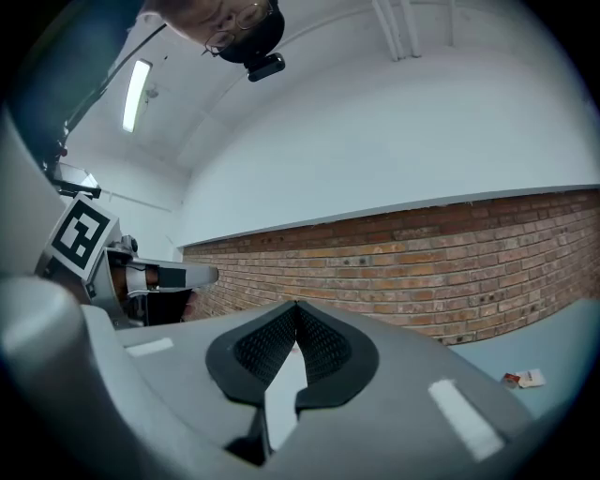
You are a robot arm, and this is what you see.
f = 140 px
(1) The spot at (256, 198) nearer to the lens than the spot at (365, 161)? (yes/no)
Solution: no
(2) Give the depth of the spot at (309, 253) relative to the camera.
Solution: 85.4 centimeters
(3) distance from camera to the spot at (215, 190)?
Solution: 151.0 centimeters
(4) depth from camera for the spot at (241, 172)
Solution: 124.7 centimeters
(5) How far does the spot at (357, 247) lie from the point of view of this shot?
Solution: 70.8 centimeters
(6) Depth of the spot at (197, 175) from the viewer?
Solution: 222.9 centimeters
